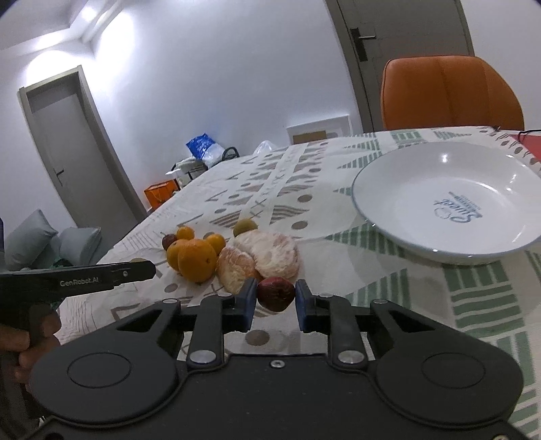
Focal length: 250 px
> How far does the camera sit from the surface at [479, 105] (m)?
Close to 0.507 metres.
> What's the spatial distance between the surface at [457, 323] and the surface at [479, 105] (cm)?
It's about 74.3 centimetres.
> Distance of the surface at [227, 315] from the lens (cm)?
9.1 centimetres or so.
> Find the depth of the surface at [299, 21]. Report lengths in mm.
Its depth is about 1243 millimetres.
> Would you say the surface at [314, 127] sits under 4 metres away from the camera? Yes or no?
yes
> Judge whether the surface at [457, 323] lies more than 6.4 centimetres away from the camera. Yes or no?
yes
